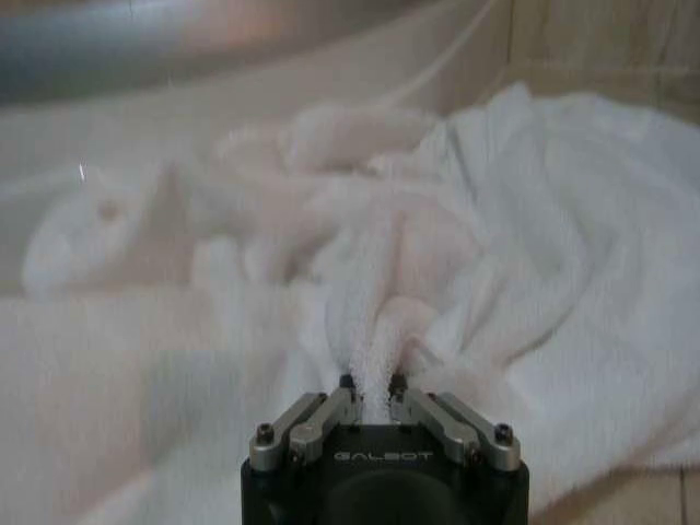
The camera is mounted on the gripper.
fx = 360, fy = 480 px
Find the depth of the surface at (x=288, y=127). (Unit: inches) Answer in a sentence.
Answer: Measured from the camera, the surface at (x=288, y=127) is 12.9 inches away.
